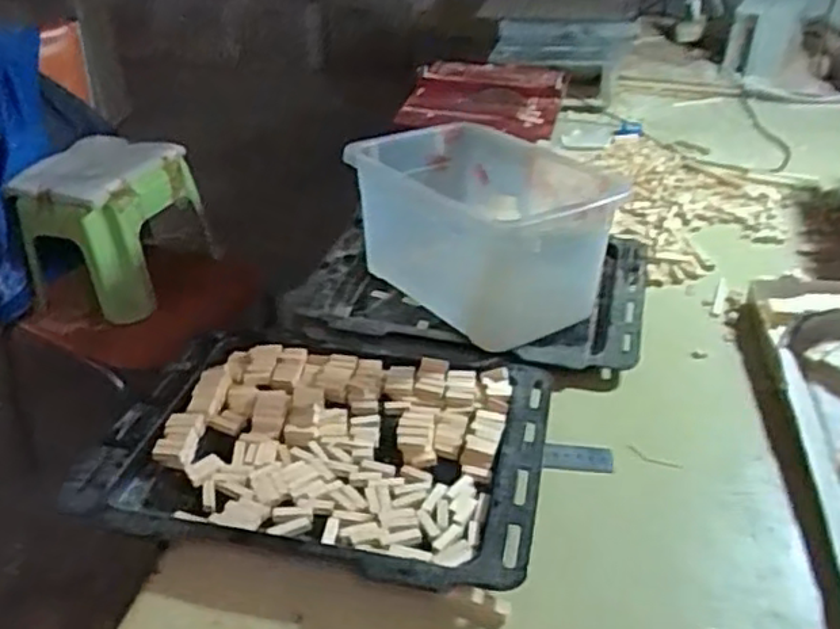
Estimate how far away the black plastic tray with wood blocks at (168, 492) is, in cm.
66.2
